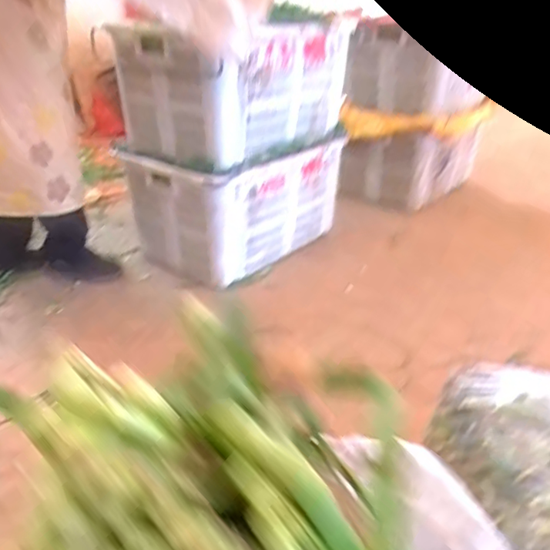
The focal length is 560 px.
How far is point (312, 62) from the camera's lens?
5.127 ft

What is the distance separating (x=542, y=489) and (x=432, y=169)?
1.594 meters

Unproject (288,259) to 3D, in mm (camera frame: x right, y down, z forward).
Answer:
(42, -46, 1731)

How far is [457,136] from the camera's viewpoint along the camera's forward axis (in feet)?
6.987

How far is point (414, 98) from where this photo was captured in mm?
1938

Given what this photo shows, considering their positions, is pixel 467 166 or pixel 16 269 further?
pixel 467 166

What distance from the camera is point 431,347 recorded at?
1381 millimetres

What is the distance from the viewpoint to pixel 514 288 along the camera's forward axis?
5.294 feet

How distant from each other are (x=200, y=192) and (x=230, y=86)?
28.8cm

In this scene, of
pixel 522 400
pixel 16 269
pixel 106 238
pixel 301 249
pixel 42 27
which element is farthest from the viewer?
pixel 106 238

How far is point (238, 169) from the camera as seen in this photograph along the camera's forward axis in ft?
4.822

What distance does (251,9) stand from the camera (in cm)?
112.3

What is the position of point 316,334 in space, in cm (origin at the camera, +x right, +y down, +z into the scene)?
(10.2, 14.7, 138.4)

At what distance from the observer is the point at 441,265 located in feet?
5.658

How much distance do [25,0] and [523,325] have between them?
1.439 m

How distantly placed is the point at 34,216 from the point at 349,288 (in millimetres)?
903

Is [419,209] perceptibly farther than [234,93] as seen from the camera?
Yes

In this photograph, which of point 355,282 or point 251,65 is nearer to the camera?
point 251,65

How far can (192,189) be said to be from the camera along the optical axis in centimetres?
148.7

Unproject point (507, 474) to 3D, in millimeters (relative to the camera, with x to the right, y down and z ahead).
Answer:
(285, 245, 688)

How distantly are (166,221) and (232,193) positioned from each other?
0.240m

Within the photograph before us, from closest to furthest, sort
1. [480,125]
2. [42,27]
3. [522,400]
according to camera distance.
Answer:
1. [522,400]
2. [42,27]
3. [480,125]

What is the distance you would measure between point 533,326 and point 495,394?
29.47 inches
